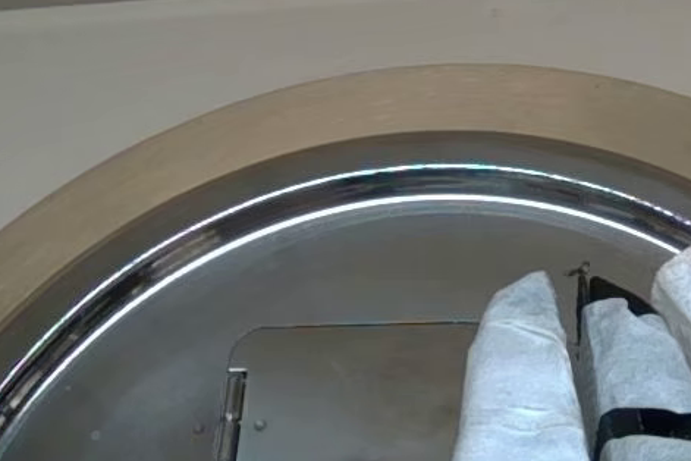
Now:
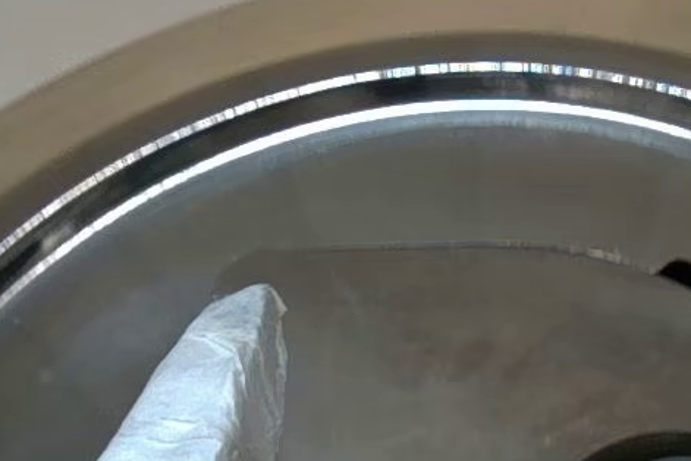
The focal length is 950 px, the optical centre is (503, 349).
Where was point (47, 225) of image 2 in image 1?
[91, 302]
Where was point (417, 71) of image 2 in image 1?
[394, 168]
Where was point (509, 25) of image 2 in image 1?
[468, 124]
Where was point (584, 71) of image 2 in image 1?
[530, 169]
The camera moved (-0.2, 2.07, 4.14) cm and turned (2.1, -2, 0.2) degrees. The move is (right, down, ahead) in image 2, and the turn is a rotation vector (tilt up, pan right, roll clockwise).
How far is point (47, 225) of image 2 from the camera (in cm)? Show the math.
Match in image 1: (91, 302)
Lens distortion: small
Without the rotation = (91, 302) rotated by (-2.1, 2, -0.2) degrees = (130, 339)
Shift in y = 339 − 225 = 114 px
Pixels from centre = 339 − 349 = -10 px
Depth = (focal length × move down − pixels from centre × move ahead) ÷ shift = (950 × 2.07 − (-10) × 4.14) ÷ 114 = (1966.5 − (-41.4)) ÷ 114 = 2007.9 ÷ 114 = 17.6 cm
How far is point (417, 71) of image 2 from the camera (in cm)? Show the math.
Match in image 1: (394, 168)
Lens distortion: small
Without the rotation = (394, 168) rotated by (-2.1, 2, -0.2) degrees = (427, 205)
Shift in y = 205 − 71 = 134 px
Pixels from centre = 205 − 349 = -144 px
Depth = (focal length × move down − pixels from centre × move ahead) ÷ shift = (950 × 2.07 − (-144) × 4.14) ÷ 134 = (1966.5 − (-596.16)) ÷ 134 = 2562.66 ÷ 134 = 19.1 cm
